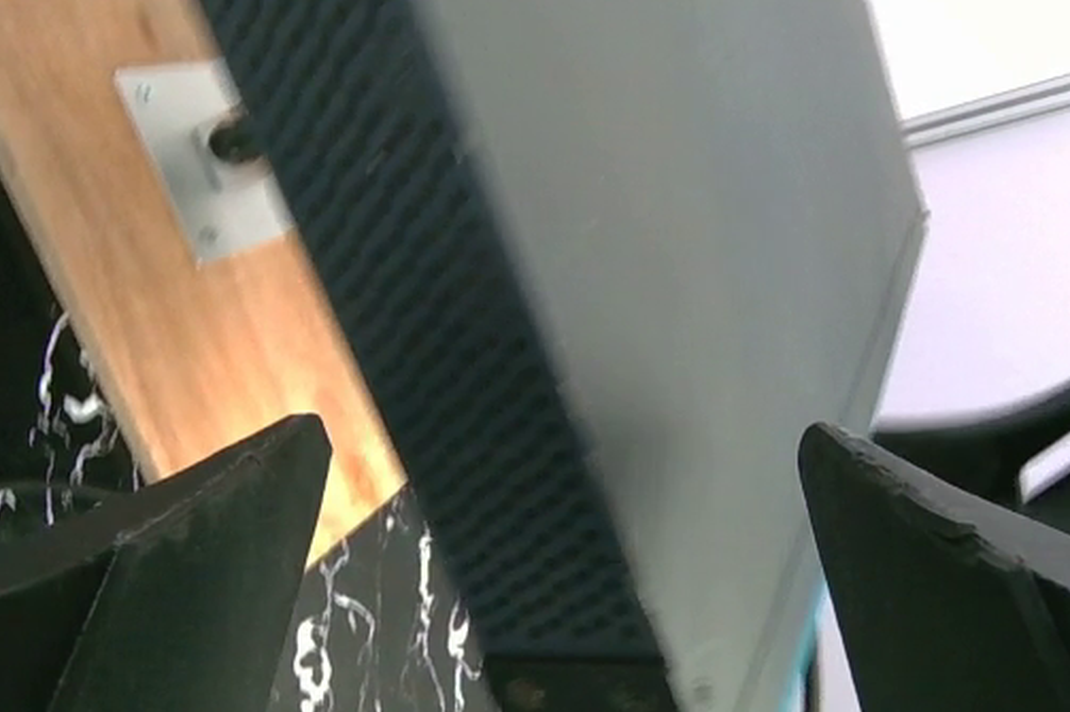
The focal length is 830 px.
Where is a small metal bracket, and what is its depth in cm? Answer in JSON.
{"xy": [232, 209], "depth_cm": 44.4}
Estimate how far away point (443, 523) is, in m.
0.153
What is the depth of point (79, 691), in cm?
7.6
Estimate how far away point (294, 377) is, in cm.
46.2
